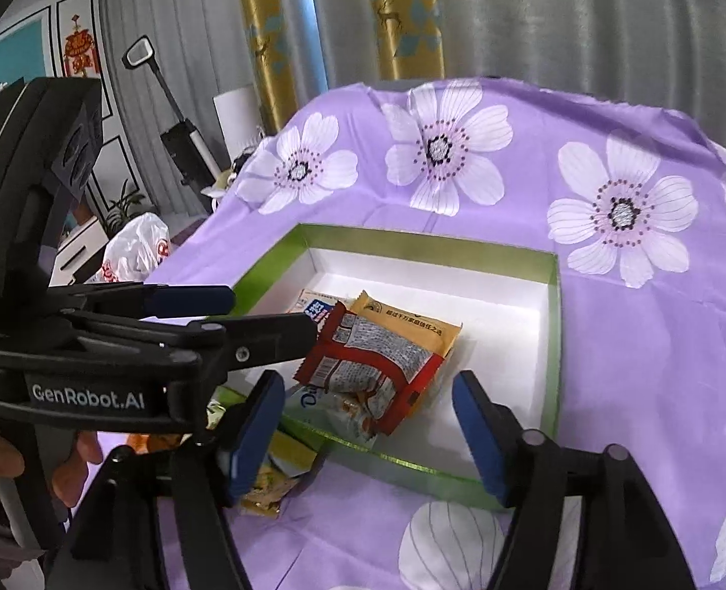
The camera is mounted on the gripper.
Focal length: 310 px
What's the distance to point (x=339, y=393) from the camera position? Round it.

Maybe 19 cm.

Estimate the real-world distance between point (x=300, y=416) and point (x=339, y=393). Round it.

Close to 3 cm.

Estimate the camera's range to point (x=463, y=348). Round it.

Its depth is about 26 cm.

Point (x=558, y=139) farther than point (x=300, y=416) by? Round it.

It's 14 cm farther away.

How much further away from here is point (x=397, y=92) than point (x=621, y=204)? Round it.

It's 11 cm farther away.

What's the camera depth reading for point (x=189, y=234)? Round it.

154 cm from the camera.

